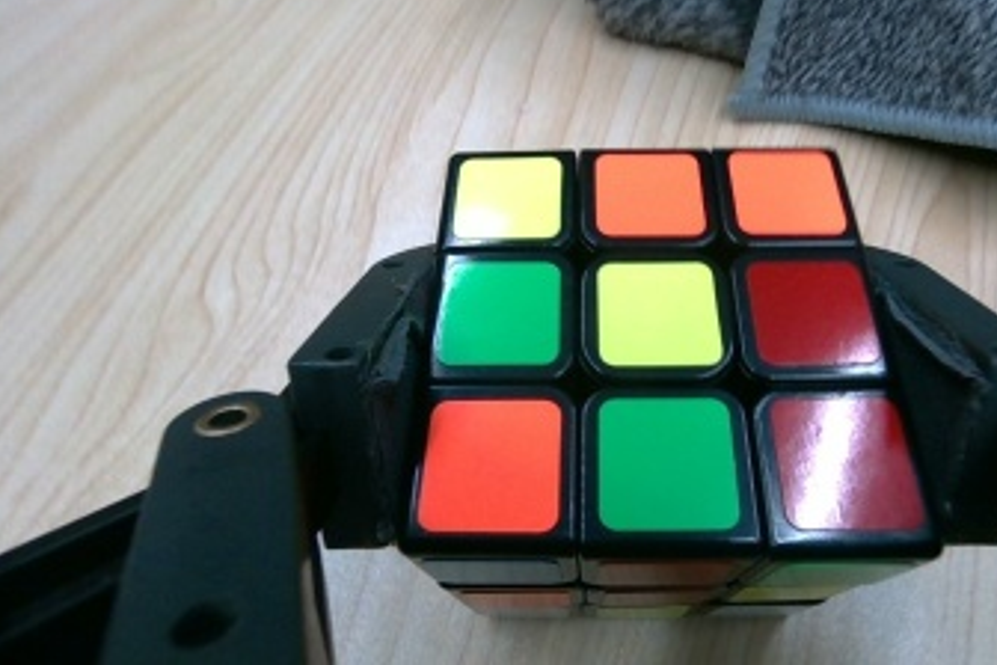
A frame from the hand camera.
**Question:** Find the distance between the cube at 657,316 and the camera. I need it in cm. No need to be exact.
**Answer:** about 9cm

**Question:** Tell me if the cube at 657,316 is wider than 10cm. Write 1 for yes and 0 for no.
**Answer:** 0

